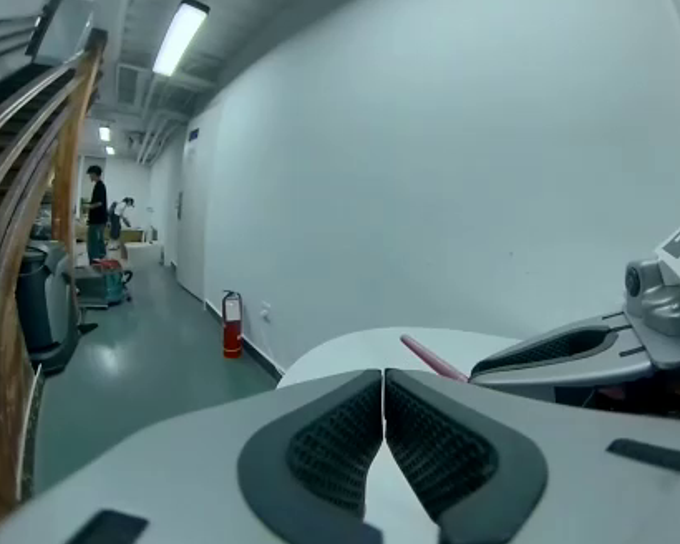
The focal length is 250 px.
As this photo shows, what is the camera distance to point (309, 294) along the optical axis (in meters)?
1.243

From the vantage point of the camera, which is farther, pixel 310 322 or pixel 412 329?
pixel 310 322

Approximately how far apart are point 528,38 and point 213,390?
2152 millimetres

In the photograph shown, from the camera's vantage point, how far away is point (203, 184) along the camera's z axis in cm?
236.4

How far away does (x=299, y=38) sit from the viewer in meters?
1.225

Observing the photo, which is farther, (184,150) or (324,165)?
(184,150)

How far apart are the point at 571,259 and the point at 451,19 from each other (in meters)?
0.924

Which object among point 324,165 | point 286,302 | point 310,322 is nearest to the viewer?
point 324,165

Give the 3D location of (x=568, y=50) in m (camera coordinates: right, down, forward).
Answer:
(0.619, -0.616, 0.366)

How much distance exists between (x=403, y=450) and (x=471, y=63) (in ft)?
3.175

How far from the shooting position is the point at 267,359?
5.313ft

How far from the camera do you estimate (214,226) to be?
2.135 m

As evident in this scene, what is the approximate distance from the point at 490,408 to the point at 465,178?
2.469 feet

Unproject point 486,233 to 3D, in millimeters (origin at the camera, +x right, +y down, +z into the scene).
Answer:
(414, -106, 633)

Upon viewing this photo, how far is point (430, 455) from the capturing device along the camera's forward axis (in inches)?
2.86

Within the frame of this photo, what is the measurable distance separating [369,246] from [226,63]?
278.7 cm

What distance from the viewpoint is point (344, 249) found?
1.044m

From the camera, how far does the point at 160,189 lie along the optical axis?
12.709ft

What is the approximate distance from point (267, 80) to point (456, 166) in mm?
1580

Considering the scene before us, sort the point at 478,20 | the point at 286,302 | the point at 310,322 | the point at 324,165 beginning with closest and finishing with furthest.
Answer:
1. the point at 478,20
2. the point at 324,165
3. the point at 310,322
4. the point at 286,302

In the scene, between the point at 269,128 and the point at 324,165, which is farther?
the point at 269,128

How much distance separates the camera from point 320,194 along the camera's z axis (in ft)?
3.695

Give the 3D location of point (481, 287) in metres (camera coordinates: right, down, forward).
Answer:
(0.407, 0.053, 0.659)
